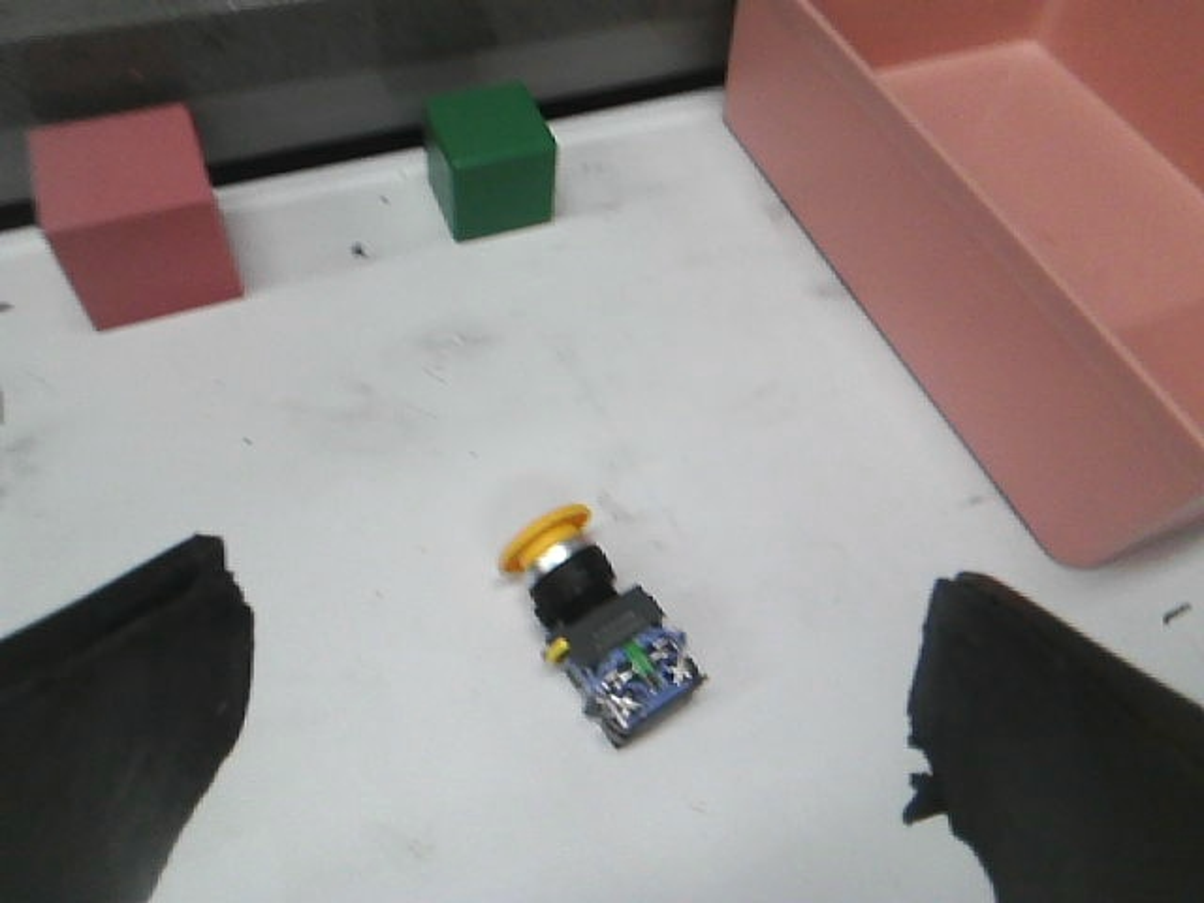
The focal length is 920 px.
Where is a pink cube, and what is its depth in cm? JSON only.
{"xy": [123, 192], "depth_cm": 34.7}
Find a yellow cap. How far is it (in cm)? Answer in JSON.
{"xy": [567, 522], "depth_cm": 32.6}
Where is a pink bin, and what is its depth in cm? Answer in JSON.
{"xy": [988, 160], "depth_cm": 49.6}
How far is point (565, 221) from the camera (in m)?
0.442
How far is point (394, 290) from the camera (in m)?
0.408
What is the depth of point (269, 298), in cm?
40.0
